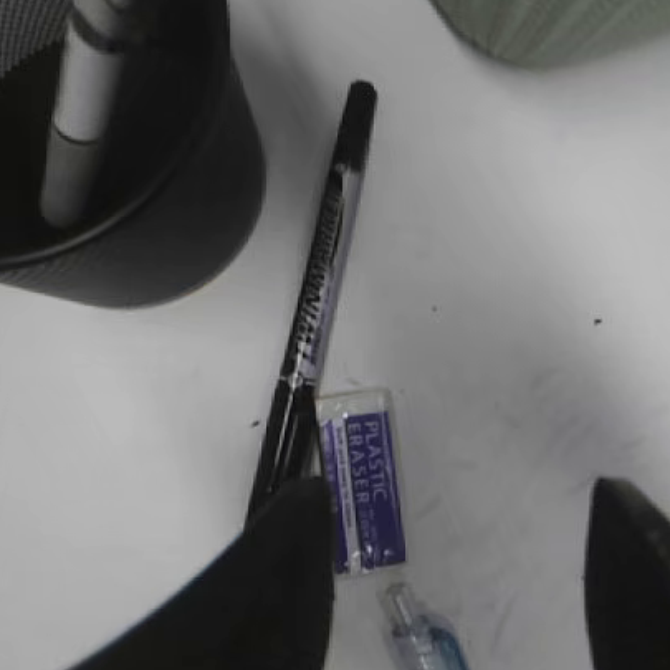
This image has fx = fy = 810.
Input: Estimate the left/right move needed to align the gripper with the grey pen at pixel (80, 101). Give it in m. Roughly is fine. Tell me briefly.
Output: It comes to 0.08 meters to the left.
Input: What is the up/down distance the TCP must travel in the tool frame to align with the grey pen at pixel (80, 101) in m? Roughly is fine. Tell me briefly.
Output: The grey pen at pixel (80, 101) is 0.06 meters up.
Input: How should I move, left or right, to get my gripper in line with the purple eraser at pixel (363, 478)? Tell me briefly.
Output: Hmm, left.
